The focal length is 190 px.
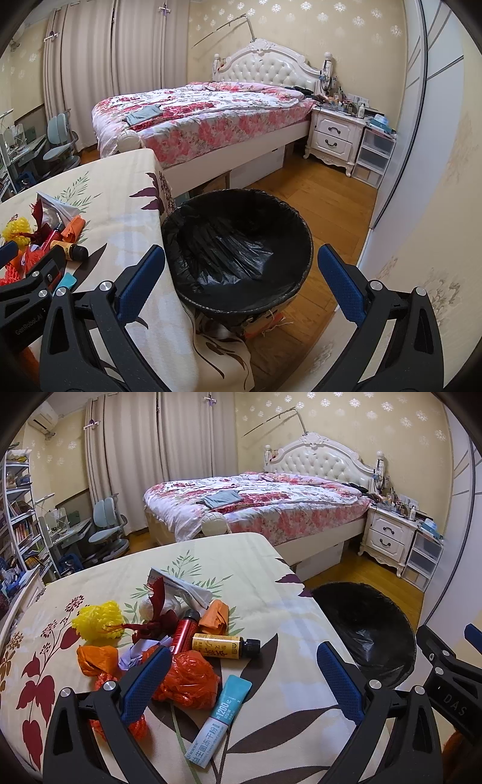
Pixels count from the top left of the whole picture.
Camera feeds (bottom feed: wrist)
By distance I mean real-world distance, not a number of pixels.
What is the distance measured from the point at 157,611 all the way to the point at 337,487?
1.802m

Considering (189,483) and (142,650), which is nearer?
(142,650)

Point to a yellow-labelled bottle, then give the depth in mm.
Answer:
(224, 646), 176 mm

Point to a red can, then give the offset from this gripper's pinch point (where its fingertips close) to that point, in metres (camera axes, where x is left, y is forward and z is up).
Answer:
(183, 630), offset (0.063, 0.061, -0.003)

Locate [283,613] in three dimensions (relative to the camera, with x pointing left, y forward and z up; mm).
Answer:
(-54, 239, -24)

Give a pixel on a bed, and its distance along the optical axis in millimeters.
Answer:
(256, 509), 736 millimeters

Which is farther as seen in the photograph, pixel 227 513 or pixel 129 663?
pixel 227 513

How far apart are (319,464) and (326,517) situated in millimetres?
1460

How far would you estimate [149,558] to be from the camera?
382 millimetres

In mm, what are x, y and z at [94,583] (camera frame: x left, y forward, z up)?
(340, 325, 27)

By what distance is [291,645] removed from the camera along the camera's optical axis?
0.655 feet

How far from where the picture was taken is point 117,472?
68.09 inches

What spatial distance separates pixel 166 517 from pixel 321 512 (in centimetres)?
88.1

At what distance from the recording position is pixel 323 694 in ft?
0.495

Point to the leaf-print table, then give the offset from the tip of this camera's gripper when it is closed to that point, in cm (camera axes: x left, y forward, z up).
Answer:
(271,585), offset (-4.5, 15.4, 5.0)

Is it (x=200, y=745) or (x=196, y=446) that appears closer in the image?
(x=200, y=745)

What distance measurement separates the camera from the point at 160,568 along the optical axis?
34.1cm

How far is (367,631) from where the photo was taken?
0.385 metres

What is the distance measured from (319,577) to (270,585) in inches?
48.00

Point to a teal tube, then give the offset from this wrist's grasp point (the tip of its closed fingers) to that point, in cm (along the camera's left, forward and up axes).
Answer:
(219,718), offset (1.9, -0.1, -6.9)

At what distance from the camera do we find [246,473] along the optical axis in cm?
209.2

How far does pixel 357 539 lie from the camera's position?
66.73 inches

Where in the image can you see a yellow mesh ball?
(98, 619)
